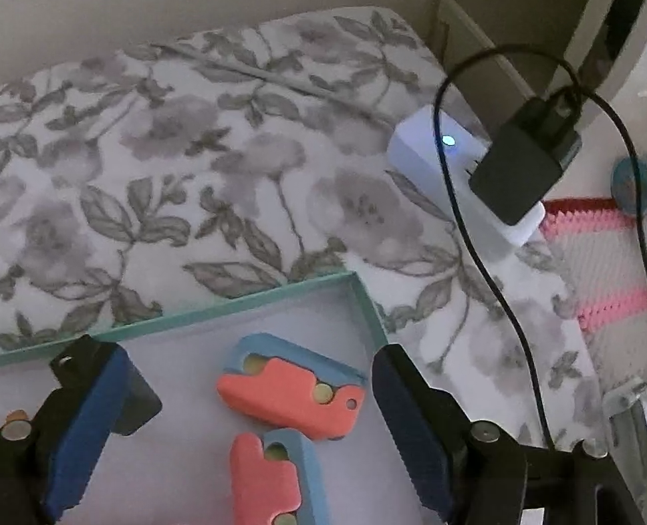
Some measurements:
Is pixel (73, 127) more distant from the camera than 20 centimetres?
Yes
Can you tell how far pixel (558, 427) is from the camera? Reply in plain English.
The depth is 21.8 centimetres.
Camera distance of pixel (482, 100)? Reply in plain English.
Around 40.4 centimetres.
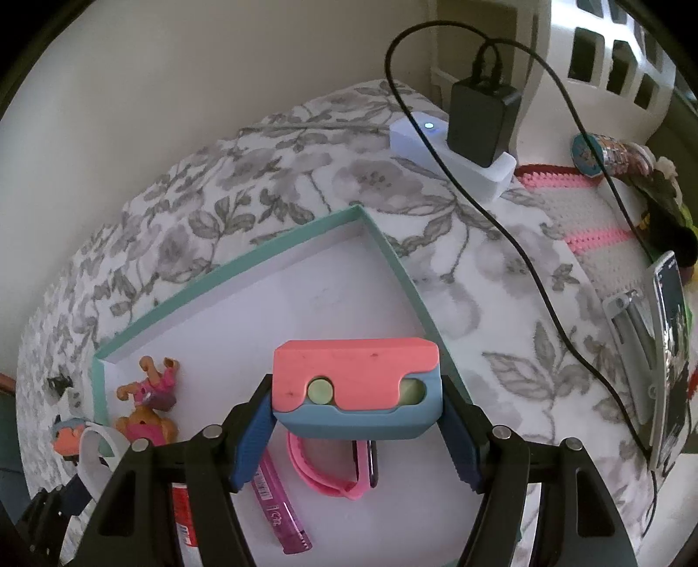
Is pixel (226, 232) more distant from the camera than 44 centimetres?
No
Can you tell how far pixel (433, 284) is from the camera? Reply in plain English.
The depth is 17.4 centimetres.
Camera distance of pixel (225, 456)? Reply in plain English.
Around 6.5 centimetres.
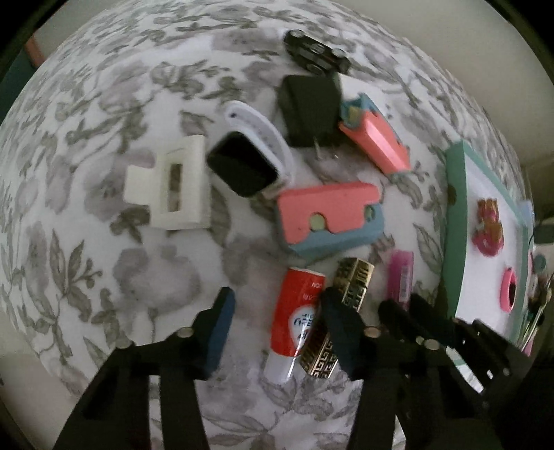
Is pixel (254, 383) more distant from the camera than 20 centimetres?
No
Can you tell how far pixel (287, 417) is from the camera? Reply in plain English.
The depth is 12.0 centimetres.
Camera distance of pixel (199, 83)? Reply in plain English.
Around 13.9 centimetres.
